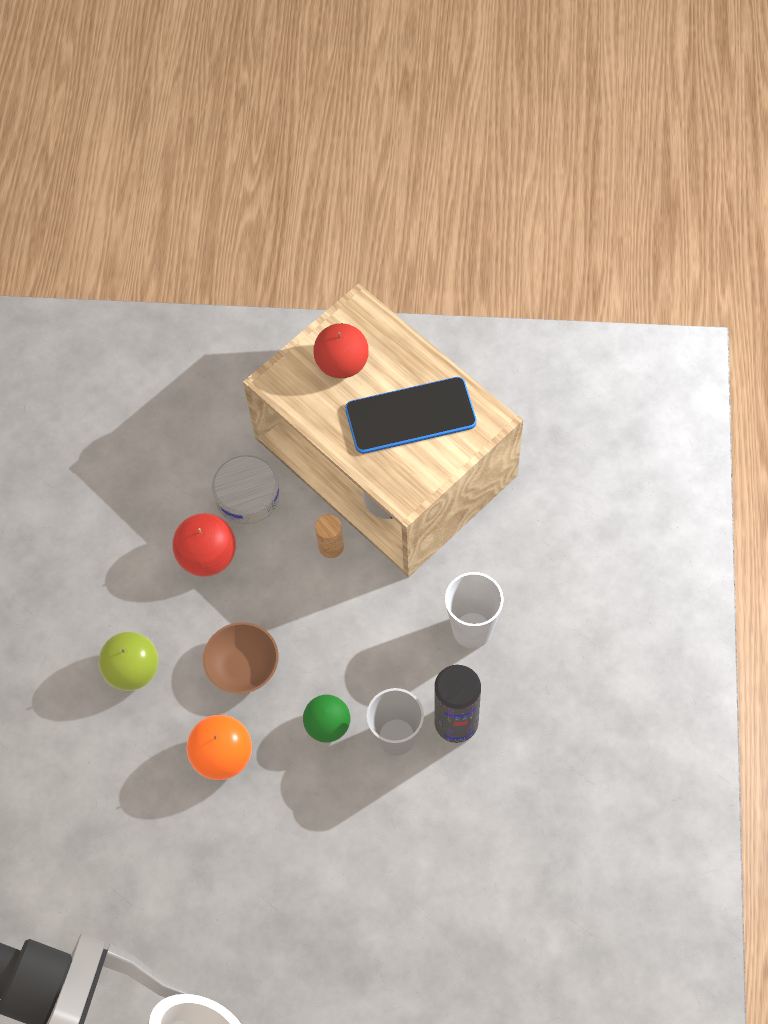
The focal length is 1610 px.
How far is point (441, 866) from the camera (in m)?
1.862
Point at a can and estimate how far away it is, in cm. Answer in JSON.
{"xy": [457, 703], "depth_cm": 180.6}
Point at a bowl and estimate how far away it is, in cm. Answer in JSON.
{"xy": [240, 658], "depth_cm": 197.6}
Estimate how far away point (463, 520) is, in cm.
203.2
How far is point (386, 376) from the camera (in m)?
1.975
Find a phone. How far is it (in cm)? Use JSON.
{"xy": [410, 415], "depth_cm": 194.1}
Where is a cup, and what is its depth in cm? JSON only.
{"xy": [395, 720], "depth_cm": 193.6}
